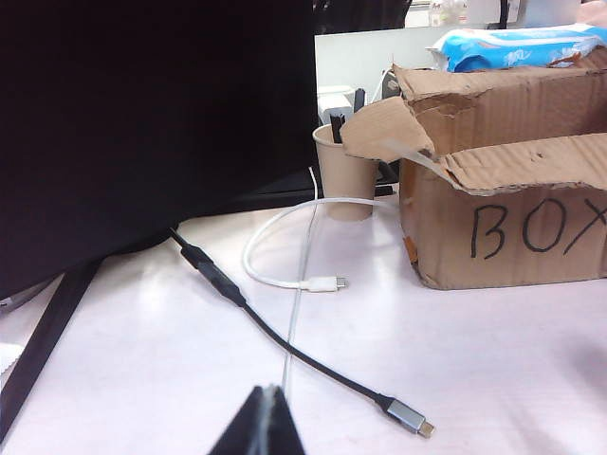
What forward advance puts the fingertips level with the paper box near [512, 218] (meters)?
0.234 m
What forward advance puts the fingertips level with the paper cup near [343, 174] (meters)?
0.356 m
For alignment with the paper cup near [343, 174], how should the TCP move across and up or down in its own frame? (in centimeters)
right by 3.9 cm, down by 8.9 cm
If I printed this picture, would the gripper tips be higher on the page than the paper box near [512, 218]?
no
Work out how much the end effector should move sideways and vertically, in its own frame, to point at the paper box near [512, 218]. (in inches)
right by 6.4 in, down by 3.0 in
